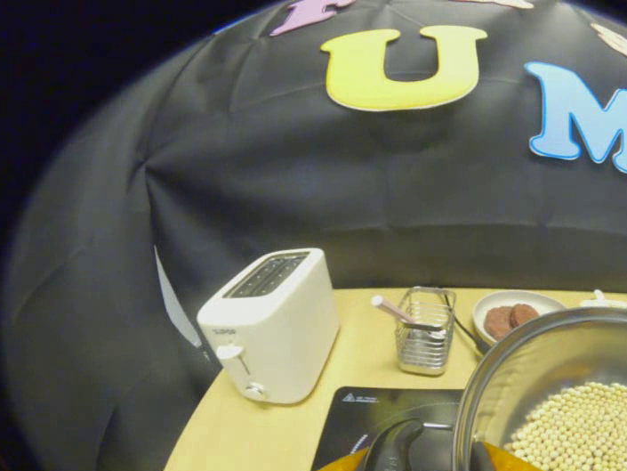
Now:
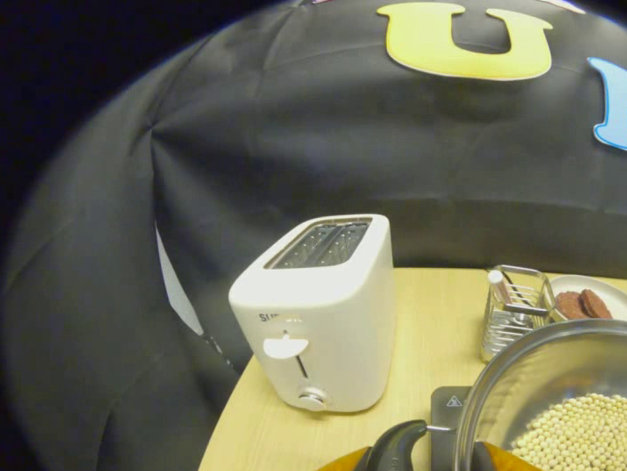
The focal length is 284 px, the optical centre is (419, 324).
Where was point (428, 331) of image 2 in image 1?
[362, 343]
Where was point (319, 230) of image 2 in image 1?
[272, 263]
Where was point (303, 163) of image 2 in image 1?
[268, 201]
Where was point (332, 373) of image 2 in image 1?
[266, 372]
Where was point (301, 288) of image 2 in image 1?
[239, 313]
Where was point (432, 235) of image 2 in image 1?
[379, 260]
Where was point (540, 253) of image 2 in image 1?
[482, 270]
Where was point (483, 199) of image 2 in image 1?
[420, 224]
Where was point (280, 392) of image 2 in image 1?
[238, 387]
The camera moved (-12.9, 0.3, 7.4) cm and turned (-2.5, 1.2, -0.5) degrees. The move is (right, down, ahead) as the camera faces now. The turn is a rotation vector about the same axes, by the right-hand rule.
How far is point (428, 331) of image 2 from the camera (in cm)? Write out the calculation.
Match in image 1: (362, 343)
Lens distortion: small
Corrected for the turn = (362, 343) rotated by (2.5, -1.2, 0.5) degrees = (356, 330)
Shift in x = 356 - 428 = -72 px
Pixels from centre = 356 - 419 = -63 px
Depth = (focal length × move right - pixels from centre × move ahead) / shift = (284 × (-12.9) - (-63) × 7.4) / (-72) = (-3663.6 - (-466.2)) / (-72) = -3197.4 / (-72) = 44.4 cm
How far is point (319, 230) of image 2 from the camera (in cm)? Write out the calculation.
Match in image 1: (272, 263)
Lens distortion: too large to triangulate
Estimated depth ≈ 34.2 cm
